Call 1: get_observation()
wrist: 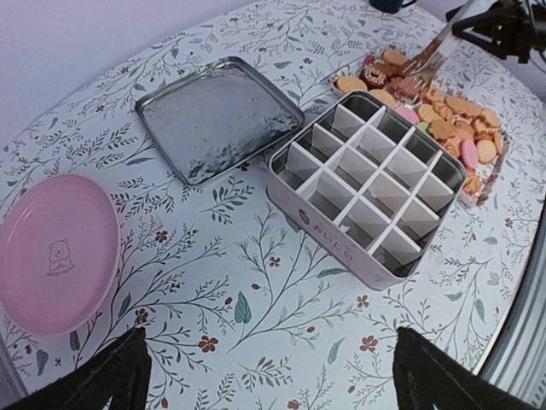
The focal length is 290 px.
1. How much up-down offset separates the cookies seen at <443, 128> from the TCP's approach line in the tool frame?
I'd say 2.7 cm up.
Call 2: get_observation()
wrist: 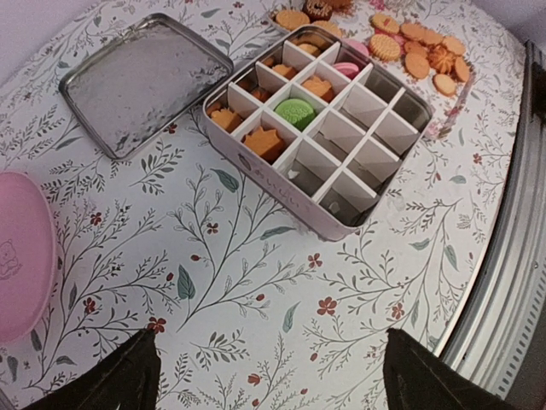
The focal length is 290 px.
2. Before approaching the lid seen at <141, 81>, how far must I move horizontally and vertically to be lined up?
Needs 16.1 cm left and 8.5 cm up to point at the lid seen at <141, 81>.
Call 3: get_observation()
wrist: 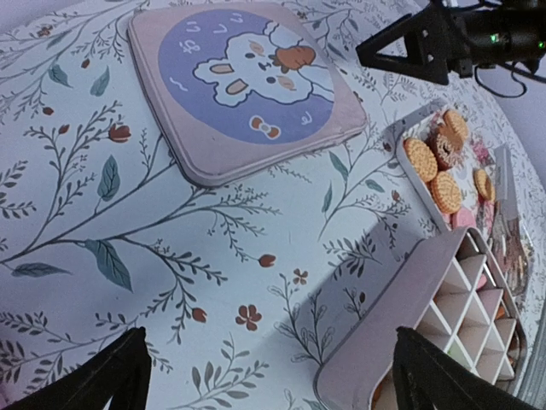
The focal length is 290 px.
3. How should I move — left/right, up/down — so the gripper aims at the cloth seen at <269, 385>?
About 0.1 cm left and 8.8 cm down.
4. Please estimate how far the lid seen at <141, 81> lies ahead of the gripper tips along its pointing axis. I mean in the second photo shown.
It's 28.6 cm.
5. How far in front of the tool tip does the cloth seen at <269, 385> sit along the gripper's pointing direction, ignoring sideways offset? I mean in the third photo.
3.2 cm or so.
